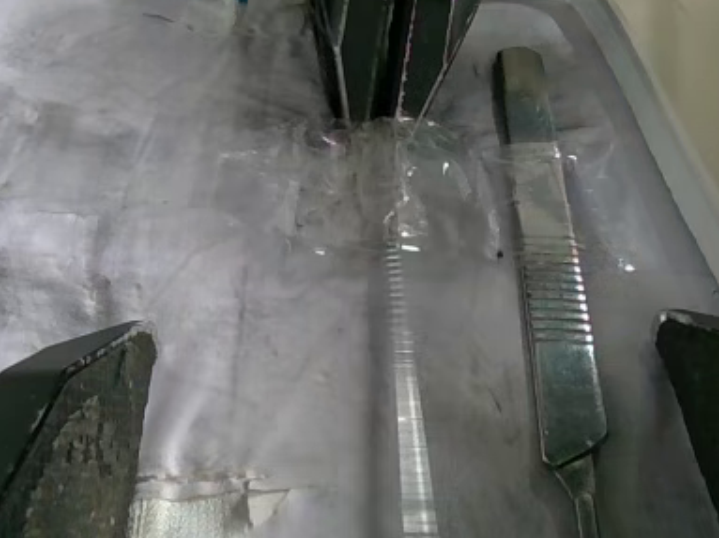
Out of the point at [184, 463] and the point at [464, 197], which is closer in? point at [184, 463]
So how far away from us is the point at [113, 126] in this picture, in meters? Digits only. 0.131
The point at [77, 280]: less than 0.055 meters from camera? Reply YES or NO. NO
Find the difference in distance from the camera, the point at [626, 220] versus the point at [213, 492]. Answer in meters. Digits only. 0.036
